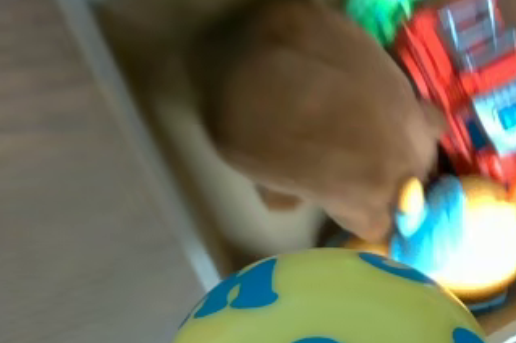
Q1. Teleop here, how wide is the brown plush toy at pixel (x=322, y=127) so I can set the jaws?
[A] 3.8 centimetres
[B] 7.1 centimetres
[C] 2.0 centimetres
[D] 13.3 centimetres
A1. [B]

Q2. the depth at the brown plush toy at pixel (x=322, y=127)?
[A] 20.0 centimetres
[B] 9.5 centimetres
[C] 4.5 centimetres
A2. [A]

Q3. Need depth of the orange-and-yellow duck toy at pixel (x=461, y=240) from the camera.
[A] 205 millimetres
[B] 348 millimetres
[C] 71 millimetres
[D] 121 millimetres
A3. [A]

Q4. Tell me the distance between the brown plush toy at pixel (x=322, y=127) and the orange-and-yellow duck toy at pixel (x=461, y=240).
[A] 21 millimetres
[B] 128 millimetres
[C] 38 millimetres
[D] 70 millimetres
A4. [D]

